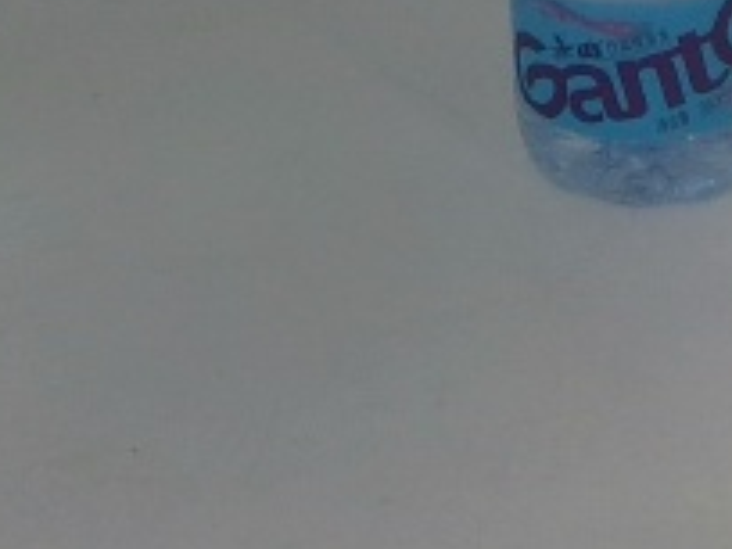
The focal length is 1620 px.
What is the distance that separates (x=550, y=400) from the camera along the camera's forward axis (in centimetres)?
36.1

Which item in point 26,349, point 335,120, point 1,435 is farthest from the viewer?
point 335,120

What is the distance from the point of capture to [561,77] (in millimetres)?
399

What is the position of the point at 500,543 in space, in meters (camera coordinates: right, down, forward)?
(0.026, 0.053, 0.328)

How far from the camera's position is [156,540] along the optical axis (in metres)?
0.335

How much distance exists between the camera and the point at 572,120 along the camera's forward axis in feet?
1.327

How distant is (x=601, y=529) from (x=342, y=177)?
144 millimetres

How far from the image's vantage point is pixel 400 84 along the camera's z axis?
48.0 cm

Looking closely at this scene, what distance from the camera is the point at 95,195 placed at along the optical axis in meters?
0.444

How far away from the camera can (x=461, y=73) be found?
481 millimetres

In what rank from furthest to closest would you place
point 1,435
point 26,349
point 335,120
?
point 335,120
point 26,349
point 1,435

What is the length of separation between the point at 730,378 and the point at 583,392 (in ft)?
0.102

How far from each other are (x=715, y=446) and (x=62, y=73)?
0.250 m

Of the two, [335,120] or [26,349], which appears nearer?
[26,349]

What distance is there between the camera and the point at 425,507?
33.7 centimetres

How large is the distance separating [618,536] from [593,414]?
0.036 metres

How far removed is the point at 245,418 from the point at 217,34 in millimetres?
190

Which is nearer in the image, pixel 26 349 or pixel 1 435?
pixel 1 435

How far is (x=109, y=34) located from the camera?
524 millimetres

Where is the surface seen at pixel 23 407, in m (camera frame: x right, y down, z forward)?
(-0.079, 0.031, 0.372)

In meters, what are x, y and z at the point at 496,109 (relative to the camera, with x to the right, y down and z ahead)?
(0.037, -0.047, 0.463)
